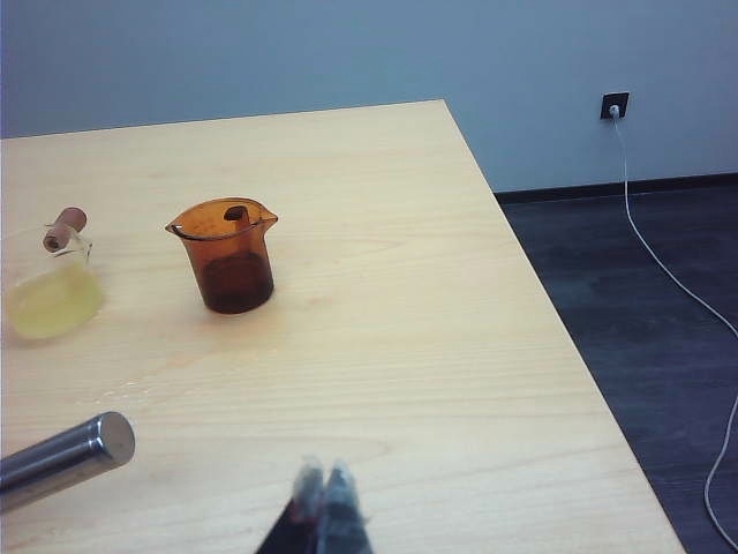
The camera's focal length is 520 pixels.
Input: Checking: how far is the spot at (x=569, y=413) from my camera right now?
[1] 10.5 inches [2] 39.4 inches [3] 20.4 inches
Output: 1
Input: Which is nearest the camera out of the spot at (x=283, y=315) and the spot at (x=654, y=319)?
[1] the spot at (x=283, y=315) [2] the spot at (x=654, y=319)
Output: 1
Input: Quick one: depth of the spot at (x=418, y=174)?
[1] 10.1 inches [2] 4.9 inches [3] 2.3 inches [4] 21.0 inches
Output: 4
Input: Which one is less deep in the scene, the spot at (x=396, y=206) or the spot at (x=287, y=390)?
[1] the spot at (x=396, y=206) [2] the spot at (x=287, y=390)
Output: 2
